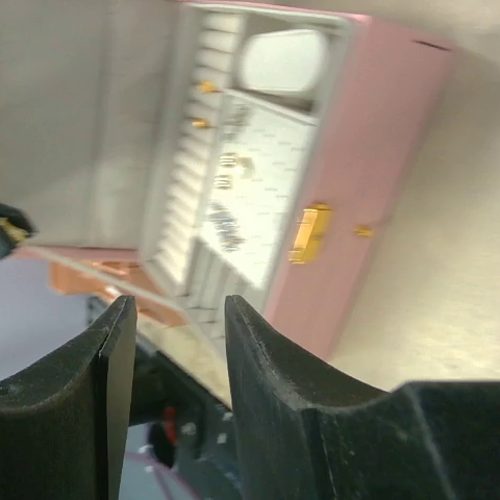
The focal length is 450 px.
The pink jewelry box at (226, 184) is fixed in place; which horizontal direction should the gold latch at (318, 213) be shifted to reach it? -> Left
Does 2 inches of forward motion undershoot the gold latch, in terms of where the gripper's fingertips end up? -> Yes
